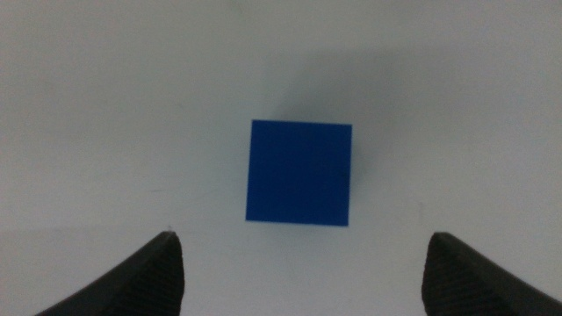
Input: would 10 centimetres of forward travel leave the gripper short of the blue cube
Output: no
